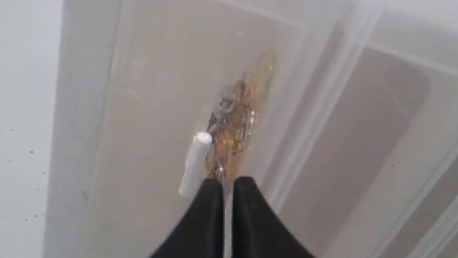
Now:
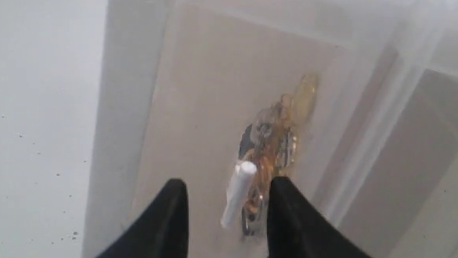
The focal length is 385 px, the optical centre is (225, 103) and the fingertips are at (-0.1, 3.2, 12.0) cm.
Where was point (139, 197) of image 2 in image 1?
[101, 165]
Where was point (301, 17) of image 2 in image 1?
out of view
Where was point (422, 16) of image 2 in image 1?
out of view
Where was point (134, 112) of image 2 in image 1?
[93, 82]
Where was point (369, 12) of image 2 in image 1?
out of view
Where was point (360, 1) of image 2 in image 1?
out of view
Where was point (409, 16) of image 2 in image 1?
out of view
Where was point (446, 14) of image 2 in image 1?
out of view
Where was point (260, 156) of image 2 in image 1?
[221, 130]
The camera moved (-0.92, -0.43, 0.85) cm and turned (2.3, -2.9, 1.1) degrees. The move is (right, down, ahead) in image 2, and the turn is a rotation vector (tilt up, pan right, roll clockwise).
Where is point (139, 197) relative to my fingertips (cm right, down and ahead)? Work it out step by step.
Match in image 1: (101, 165)
Lens distortion: small
Corrected for the turn = (101, 165) rotated by (-2.3, 2.9, -1.1) degrees = (123, 182)
Disparity in x = 123 - 139 = -16 px
Pixels from centre = 123 - 225 = -102 px
Depth = (focal length * move right - pixels from centre * move ahead) / disparity = (385 * (-0.92) - (-102) * 0.85) / (-16) = (-354.2 - (-86.7)) / (-16) = -267.5 / (-16) = 16.7 cm
Right of the camera = (x - centre x) * depth / focal length = (139 - 225) * 16.7 / 385 = -3.7 cm
Down from the camera = (y - centre y) * depth / focal length = (197 - 103) * 16.7 / 385 = 4.1 cm
From the fingertips = (right, down, depth) - fingertips = (-3.7, 4.1, 16.7) - (-0.1, 3.2, 12.0) = (-3.6, 0.9, 4.7) cm
Between the fingers? no
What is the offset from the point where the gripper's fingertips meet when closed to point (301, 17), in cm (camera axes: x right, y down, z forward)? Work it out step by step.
Match in image 1: out of view, so can't triangulate
Depth by eye: about 13.4 cm
Right of the camera = (x - centre x) * depth / focal length = (301 - 225) * 13.4 / 385 = 2.6 cm
Down from the camera = (y - centre y) * depth / focal length = (17 - 103) * 13.4 / 385 = -3.0 cm
From the fingertips = (right, down, depth) - fingertips = (2.6, -3.0, 13.4) - (-0.1, 3.2, 12.0) = (2.7, -6.2, 1.4) cm
Between the fingers? no
